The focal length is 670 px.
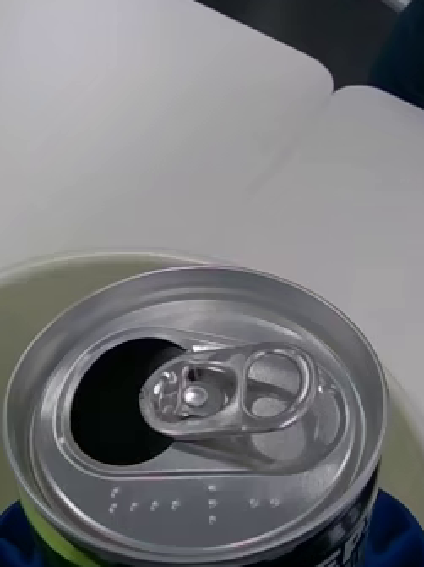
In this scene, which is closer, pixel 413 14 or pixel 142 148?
pixel 142 148

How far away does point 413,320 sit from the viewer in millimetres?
502

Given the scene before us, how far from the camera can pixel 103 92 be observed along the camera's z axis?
1.970 ft

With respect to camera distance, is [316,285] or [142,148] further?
[142,148]

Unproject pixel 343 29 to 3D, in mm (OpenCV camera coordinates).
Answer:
(378, -727, 1897)

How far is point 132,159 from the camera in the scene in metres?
0.561

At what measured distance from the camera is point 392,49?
2.211 ft

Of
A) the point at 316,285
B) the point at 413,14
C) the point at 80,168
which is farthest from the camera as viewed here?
the point at 413,14

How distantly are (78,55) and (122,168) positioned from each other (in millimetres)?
145

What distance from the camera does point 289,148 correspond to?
58.4 centimetres

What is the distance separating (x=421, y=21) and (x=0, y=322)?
0.542 metres

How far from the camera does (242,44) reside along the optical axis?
0.653m

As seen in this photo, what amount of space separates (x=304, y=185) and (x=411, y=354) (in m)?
0.169

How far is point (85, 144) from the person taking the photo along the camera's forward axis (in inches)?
22.27

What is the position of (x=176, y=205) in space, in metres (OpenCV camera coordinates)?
(-0.029, -0.063, 0.540)

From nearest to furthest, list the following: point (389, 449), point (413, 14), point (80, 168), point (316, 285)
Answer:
point (389, 449), point (316, 285), point (80, 168), point (413, 14)

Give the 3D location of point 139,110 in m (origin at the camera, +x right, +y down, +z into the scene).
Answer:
(-0.065, -0.154, 0.592)

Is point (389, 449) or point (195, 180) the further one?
point (195, 180)

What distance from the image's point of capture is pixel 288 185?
0.562 m

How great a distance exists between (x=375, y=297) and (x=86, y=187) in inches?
9.71

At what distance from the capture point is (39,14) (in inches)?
25.50

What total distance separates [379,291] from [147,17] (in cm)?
36.5

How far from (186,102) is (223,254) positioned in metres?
0.168
